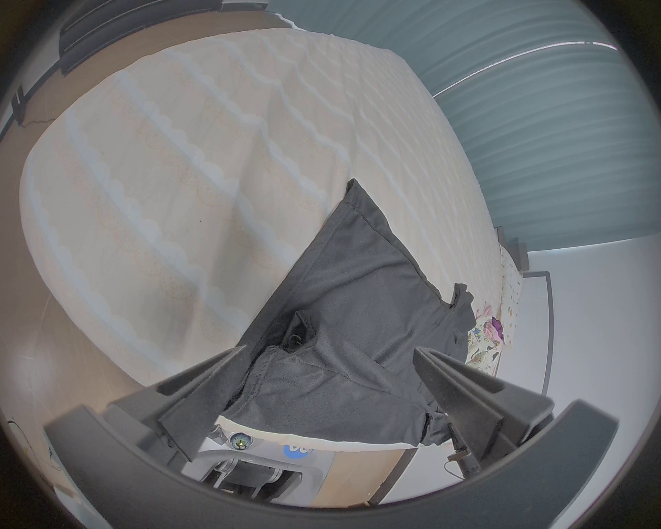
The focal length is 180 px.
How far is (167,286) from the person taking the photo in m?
0.112

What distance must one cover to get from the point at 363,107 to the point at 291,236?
314mm

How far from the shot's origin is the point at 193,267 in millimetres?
125

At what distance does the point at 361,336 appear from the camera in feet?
0.693

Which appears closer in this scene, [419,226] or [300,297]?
[300,297]

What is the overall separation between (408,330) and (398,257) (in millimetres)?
119

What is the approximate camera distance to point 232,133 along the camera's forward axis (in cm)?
14.7

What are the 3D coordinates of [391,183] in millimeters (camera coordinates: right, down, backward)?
(107, -140, -283)

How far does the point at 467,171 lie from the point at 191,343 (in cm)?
116.7

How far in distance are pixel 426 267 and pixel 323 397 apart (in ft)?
0.934

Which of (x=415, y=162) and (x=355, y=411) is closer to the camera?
(x=355, y=411)

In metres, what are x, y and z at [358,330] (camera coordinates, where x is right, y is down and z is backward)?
(0.036, 0.080, -0.209)

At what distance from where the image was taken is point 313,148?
0.202 metres

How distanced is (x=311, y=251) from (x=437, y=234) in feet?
1.066

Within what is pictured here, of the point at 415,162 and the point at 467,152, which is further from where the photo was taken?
the point at 467,152

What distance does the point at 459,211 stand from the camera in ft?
1.650

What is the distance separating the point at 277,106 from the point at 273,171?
105 millimetres

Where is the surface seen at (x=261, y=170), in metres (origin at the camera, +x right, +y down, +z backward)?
(-0.070, -0.096, -0.163)

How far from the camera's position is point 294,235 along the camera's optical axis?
178 millimetres

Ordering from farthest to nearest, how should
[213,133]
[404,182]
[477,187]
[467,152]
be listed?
[467,152] > [477,187] > [404,182] > [213,133]

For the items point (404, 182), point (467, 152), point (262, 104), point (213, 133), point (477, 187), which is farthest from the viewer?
point (467, 152)

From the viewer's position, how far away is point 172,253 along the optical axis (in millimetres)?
116

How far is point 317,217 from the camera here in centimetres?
19.5
